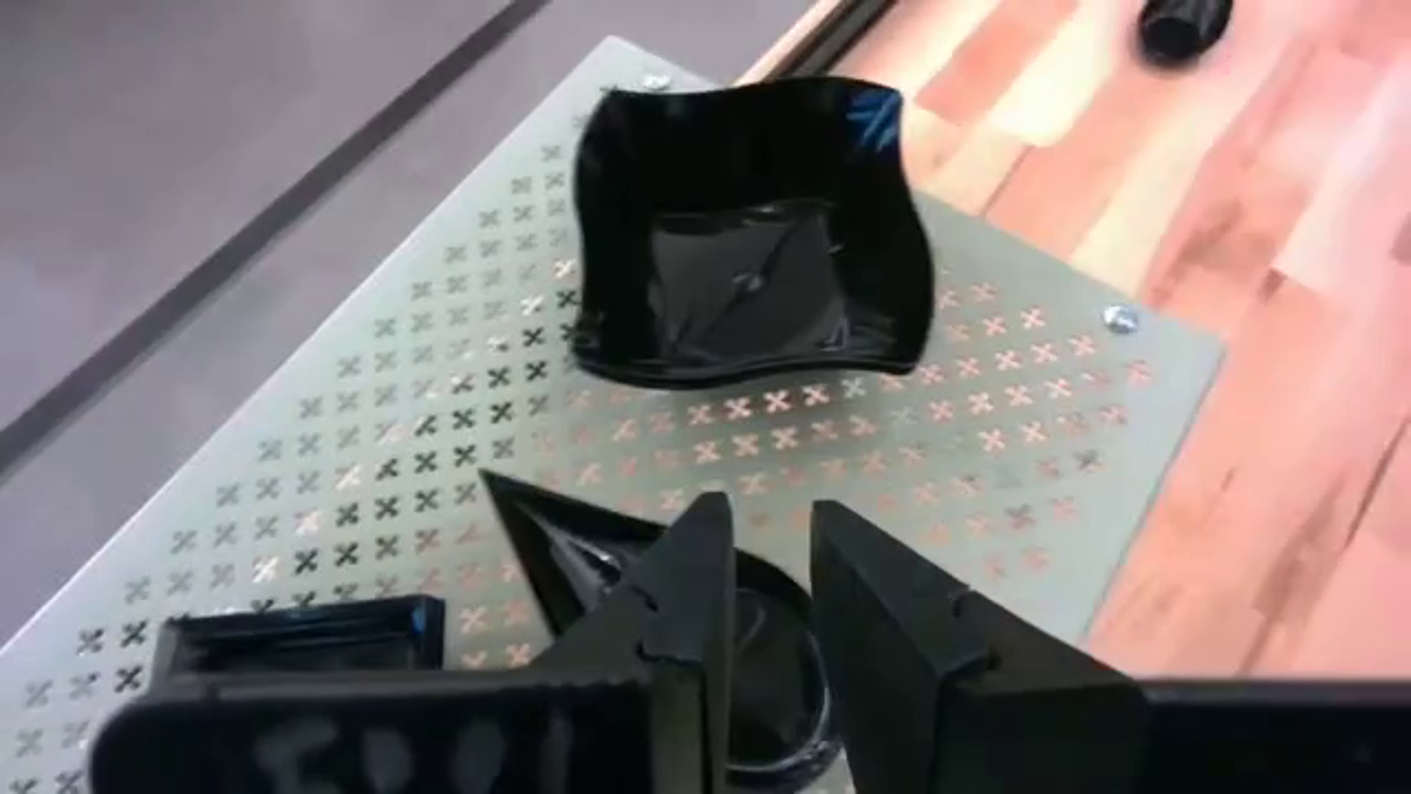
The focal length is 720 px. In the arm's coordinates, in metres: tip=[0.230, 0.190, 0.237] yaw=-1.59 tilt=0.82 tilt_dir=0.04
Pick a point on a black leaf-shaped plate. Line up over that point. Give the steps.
Black leaf-shaped plate: at (578, 552)
Where the gripper would land: (773, 620)
Offset right in the picture: about -0.046 m
Offset up in the picture: about 0.013 m
Picture right, in the arm's axes = (cos(yaw), sin(yaw)) = (cos(-1.59), sin(-1.59)) = (-0.019, -1.000)
Picture up, in the arm's axes = (-sin(yaw), cos(yaw)) = (1.000, -0.019)
Move = offset right * picture right + offset up * picture up = -0.046 * (-0.019, -1.000) + 0.013 * (1.000, -0.019) = (0.014, 0.046) m
New position = tip + move = (0.230, 0.190) + (0.014, 0.046) = (0.244, 0.236) m
Length of the move = sqrt(0.014^2 + 0.046^2) = 0.048 m
Lined up already (within 0.02 m)? 0.048 >= 0.02, so no
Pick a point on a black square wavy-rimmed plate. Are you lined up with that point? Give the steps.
Black square wavy-rimmed plate: at (746, 232)
Where the gripper would land: (773, 620)
Offset right in the picture: about -0.003 m
Offset up in the picture: about 0.113 m
Picture right, in the arm's axes = (cos(yaw), sin(yaw)) = (cos(-1.59), sin(-1.59)) = (-0.019, -1.000)
Picture up, in the arm's axes = (-sin(yaw), cos(yaw)) = (1.000, -0.019)
Move = offset right * picture right + offset up * picture up = -0.003 * (-0.019, -1.000) + 0.113 * (1.000, -0.019) = (0.113, 0.001) m
New position = tip + move = (0.230, 0.190) + (0.113, 0.001) = (0.343, 0.191) m
Length of the move = sqrt(0.113^2 + 0.001^2) = 0.113 m
Lined up (within 0.02 m)? 0.113 >= 0.02, so no
